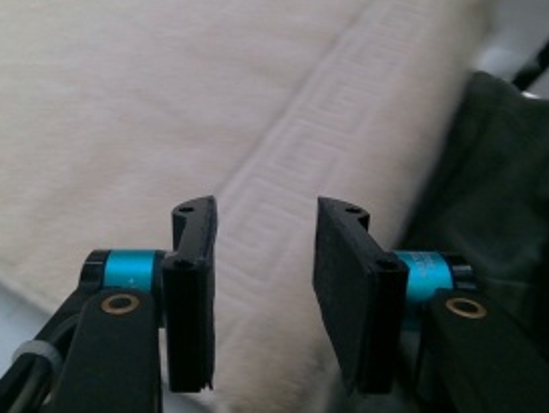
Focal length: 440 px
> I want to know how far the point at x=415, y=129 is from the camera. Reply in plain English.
In camera coordinates, the point at x=415, y=129 has a depth of 9.7 in.
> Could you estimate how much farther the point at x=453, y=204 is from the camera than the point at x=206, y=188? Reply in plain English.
Relative to the camera, the point at x=453, y=204 is deeper than the point at x=206, y=188 by 3.7 in.
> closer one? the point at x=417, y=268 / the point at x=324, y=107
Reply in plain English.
Between the point at x=417, y=268 and the point at x=324, y=107, the one more in the foreground is the point at x=417, y=268.
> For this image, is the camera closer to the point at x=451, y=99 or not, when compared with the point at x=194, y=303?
no
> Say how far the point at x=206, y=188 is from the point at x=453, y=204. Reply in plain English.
Straight-line distance, the point at x=206, y=188 to the point at x=453, y=204: 7.0 in.
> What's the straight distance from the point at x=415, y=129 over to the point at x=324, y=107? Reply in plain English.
The estimated distance from the point at x=324, y=107 to the point at x=415, y=129 is 2.0 in.
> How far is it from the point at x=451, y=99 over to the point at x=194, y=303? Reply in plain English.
Between the point at x=451, y=99 and the point at x=194, y=303, the distance is 9.3 in.
